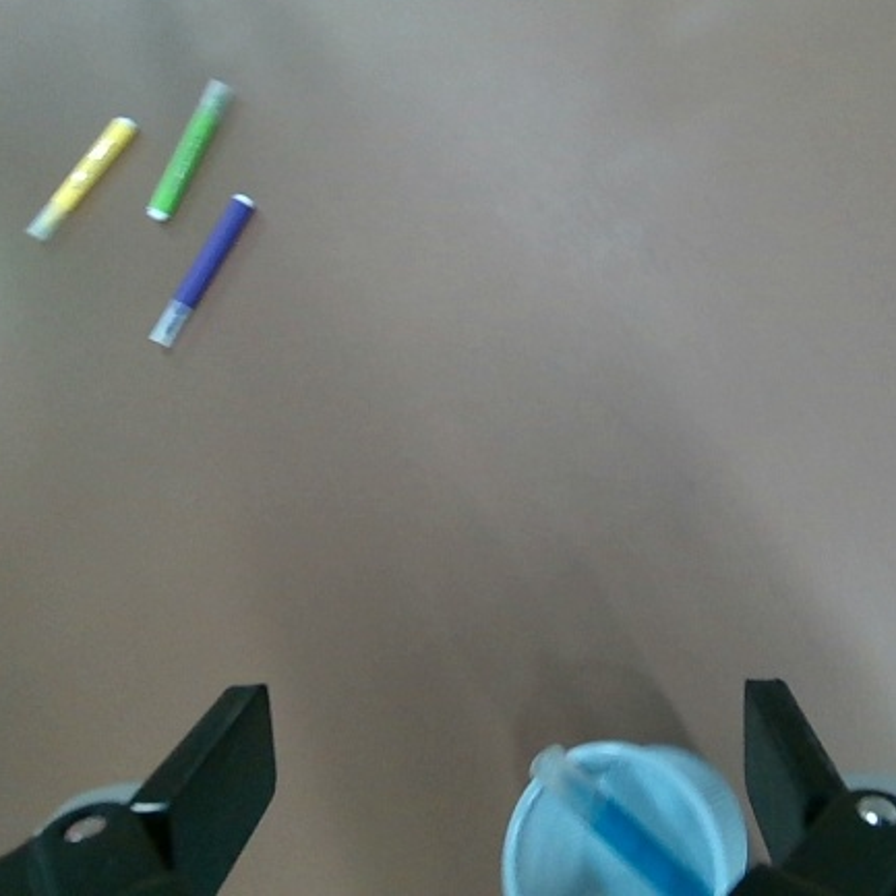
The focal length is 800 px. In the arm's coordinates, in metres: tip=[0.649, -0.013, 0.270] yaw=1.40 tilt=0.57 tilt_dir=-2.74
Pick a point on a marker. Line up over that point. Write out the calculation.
Marker: at (630, 837)
Going straight down, the gripper lands at: (713, 691)
Offset right in the image ~ -0.031 m
Offset up in the image ~ -0.058 m
Image right, in the arm's axes = (cos(yaw), sin(yaw)) = (cos(1.40), sin(1.40)) = (0.170, 0.985)
Image up, in the arm's axes = (-sin(yaw), cos(yaw)) = (-0.985, 0.170)
Move = offset right * image right + offset up * image up = -0.031 * (0.170, 0.985) + (-0.058) * (-0.985, 0.170) = (0.052, -0.040) m
Target = tip + move = (0.649, -0.013) + (0.052, -0.040) = (0.701, -0.053) m
Distance to move = sqrt(0.052**2 + (-0.040)**2) = 0.066 m
Already lined up (within 0.02 m)? 0.066 >= 0.02, so no
